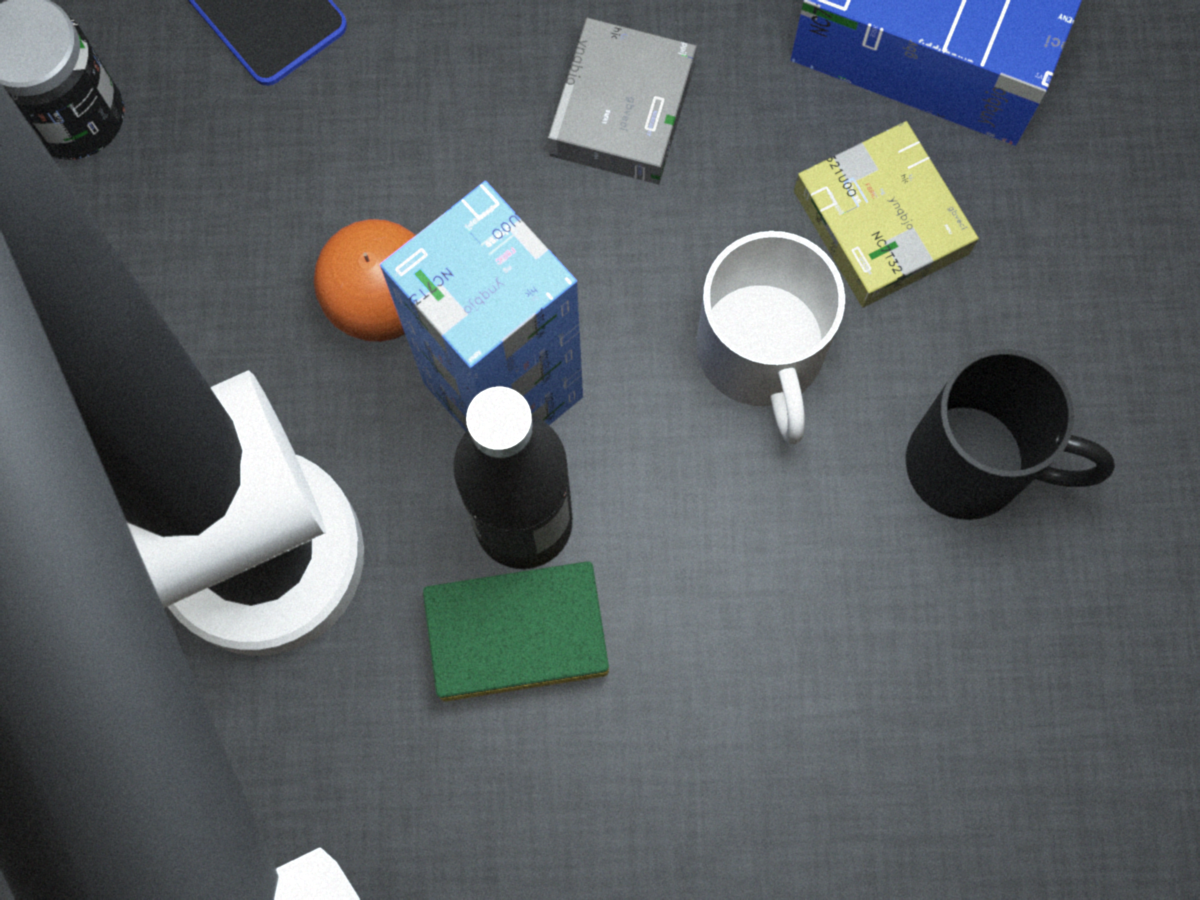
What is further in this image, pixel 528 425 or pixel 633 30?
pixel 633 30

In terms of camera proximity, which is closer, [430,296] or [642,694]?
[430,296]

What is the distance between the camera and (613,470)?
1010 millimetres

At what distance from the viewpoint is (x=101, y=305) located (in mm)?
619

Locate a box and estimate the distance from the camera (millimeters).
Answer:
(622, 101), 1040 millimeters

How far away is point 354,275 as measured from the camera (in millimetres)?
971

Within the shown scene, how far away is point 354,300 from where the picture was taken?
97.3 centimetres

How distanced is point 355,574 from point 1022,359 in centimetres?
40.1

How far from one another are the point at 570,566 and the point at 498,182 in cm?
26.0

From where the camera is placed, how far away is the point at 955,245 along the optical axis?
1015mm

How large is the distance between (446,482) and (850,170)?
31.7 cm

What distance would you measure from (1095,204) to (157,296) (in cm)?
59.7

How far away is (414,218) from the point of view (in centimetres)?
105.2

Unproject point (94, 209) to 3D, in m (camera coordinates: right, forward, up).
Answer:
(-0.323, 1.055, 0.154)

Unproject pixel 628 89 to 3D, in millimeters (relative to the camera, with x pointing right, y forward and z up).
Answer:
(18, 1042, 227)

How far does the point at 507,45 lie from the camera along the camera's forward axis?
1082 mm

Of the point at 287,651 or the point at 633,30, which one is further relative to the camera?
the point at 633,30

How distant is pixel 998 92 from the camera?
39.78 inches
